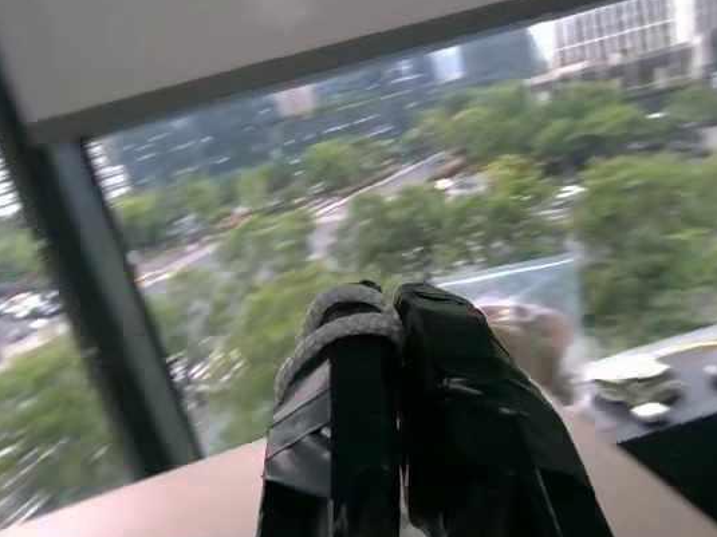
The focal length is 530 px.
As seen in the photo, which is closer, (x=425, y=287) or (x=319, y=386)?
(x=319, y=386)

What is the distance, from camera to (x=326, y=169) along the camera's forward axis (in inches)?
33.06

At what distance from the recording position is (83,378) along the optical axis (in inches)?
31.95

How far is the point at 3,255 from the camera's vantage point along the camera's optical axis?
724 millimetres

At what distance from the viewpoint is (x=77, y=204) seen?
70.8 centimetres

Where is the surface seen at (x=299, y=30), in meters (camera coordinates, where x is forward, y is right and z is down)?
(0.604, -0.069, -0.279)

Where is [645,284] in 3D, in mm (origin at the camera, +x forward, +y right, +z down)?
(1011, 534, 30)

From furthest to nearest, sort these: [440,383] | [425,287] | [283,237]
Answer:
[283,237], [425,287], [440,383]

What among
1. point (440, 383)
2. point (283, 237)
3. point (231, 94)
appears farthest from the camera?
point (283, 237)

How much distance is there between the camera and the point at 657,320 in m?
1.042

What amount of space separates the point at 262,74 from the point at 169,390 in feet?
1.670

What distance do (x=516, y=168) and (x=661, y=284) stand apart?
0.380 meters

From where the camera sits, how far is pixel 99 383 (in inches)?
31.15

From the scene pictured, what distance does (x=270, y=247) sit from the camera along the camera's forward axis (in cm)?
85.7

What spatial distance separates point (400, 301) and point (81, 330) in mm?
808

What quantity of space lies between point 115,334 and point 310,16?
1.742 feet

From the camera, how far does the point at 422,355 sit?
0.071 metres

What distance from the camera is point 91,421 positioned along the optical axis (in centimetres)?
85.1

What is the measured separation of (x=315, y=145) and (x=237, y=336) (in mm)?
342

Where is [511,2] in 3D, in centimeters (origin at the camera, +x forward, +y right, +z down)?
(65.1, 18.9, -33.1)

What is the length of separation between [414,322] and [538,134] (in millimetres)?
891

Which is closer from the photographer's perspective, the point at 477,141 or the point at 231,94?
the point at 231,94

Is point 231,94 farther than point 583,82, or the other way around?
point 583,82
